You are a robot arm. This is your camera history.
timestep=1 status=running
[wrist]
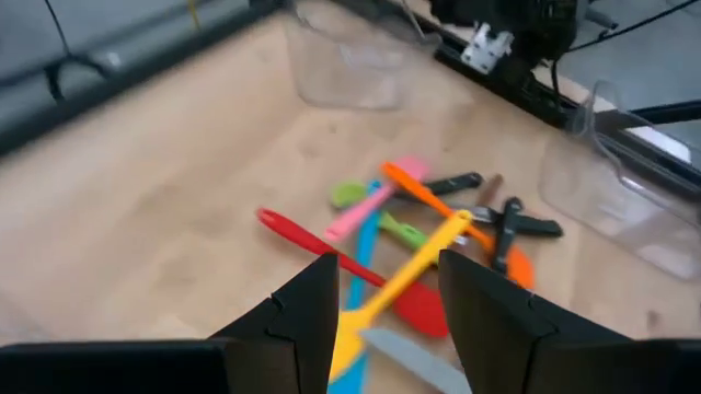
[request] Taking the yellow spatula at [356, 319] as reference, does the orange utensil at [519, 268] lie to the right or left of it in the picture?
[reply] Right
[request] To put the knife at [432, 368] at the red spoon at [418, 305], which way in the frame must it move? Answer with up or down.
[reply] Up
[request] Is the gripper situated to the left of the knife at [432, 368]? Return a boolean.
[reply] True
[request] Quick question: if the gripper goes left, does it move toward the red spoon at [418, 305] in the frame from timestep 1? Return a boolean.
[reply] False
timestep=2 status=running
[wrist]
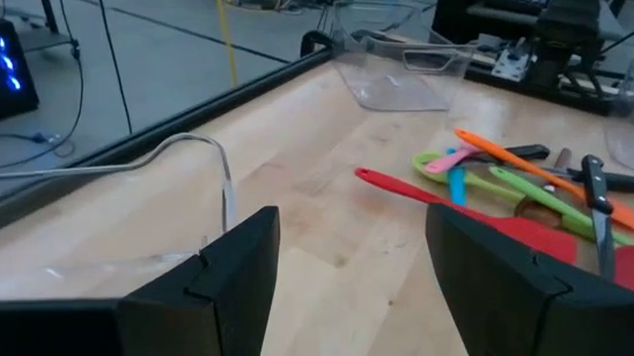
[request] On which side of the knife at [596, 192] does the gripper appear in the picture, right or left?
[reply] Left
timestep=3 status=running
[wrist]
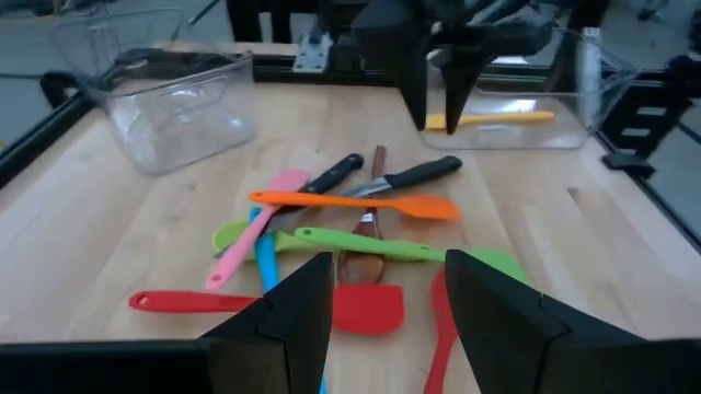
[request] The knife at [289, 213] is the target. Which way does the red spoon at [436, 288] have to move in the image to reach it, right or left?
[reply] Left
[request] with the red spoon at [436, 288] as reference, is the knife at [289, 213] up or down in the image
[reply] Up
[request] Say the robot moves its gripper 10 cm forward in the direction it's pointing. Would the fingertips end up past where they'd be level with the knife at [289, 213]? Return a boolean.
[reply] False
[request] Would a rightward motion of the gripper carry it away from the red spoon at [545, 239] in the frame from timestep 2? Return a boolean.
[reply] False
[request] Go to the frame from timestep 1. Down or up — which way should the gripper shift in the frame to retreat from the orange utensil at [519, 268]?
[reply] Up
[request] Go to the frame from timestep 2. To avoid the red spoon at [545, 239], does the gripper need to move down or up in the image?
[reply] Up
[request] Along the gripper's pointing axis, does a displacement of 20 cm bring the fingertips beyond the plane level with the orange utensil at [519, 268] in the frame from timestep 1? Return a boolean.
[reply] False
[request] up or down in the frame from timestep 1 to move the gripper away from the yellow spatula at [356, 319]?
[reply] Up
